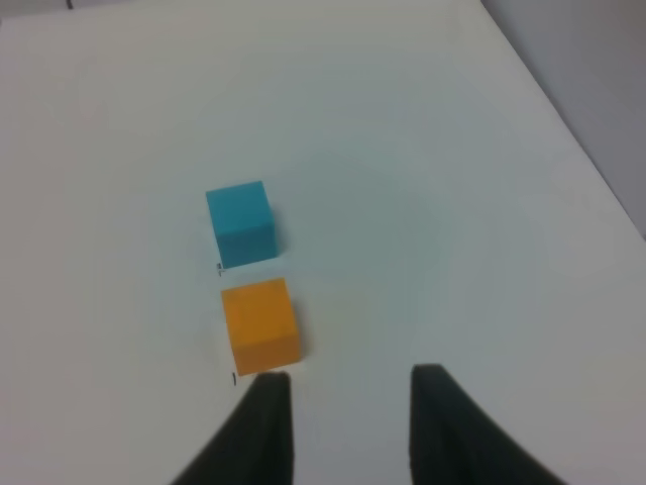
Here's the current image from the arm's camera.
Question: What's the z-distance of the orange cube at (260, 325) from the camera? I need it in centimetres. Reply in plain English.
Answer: From where the picture was taken, the orange cube at (260, 325) is about 37 cm away.

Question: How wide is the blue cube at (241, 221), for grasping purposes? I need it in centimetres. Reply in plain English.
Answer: The real width of the blue cube at (241, 221) is roughly 4 cm.

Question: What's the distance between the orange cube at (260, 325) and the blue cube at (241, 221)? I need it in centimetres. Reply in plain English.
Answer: Taking depth into account, the orange cube at (260, 325) and the blue cube at (241, 221) are 8 cm apart.

